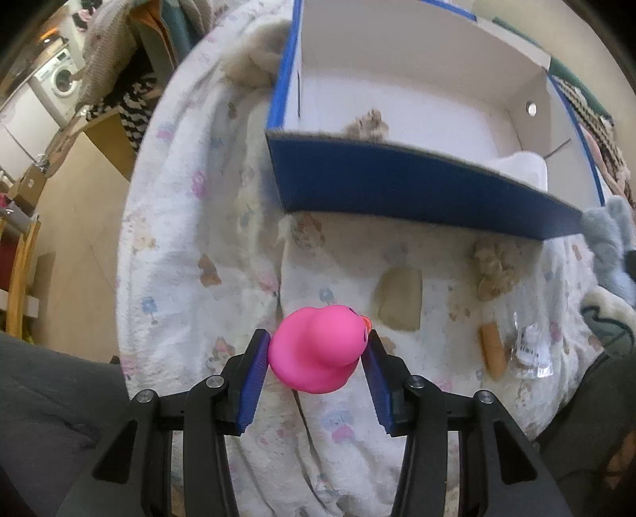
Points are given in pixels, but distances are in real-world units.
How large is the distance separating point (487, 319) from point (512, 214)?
0.098m

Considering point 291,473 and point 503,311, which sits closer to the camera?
point 291,473

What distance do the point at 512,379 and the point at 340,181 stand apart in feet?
0.769

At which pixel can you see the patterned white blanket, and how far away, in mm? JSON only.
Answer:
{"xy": [179, 279], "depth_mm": 157}

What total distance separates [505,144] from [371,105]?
20.3cm

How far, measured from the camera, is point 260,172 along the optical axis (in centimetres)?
20.8

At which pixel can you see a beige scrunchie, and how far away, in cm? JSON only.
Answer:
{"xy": [495, 265], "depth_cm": 17.6}

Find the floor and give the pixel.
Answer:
(80, 239)

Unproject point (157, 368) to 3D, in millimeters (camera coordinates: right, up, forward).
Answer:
(-103, -64, 127)

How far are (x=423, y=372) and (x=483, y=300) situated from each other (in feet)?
0.306

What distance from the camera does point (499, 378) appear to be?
16.1 cm

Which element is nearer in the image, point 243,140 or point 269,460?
point 269,460

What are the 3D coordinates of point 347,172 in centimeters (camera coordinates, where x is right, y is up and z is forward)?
(1.8, 5.5, 12.8)

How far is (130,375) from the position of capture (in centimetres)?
12.8

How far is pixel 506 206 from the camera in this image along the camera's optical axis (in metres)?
0.136

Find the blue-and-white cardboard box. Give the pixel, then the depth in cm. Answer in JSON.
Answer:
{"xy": [398, 186], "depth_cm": 14.0}

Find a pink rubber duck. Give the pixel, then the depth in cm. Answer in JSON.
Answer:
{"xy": [318, 349], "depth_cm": 9.7}

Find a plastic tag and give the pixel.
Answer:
(531,349)

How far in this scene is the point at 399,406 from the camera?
6.7 centimetres

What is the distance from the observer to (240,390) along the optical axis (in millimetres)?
73

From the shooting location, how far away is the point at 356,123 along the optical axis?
20.6cm

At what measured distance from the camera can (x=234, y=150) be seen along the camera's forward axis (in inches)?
8.77

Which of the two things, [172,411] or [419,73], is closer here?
[172,411]
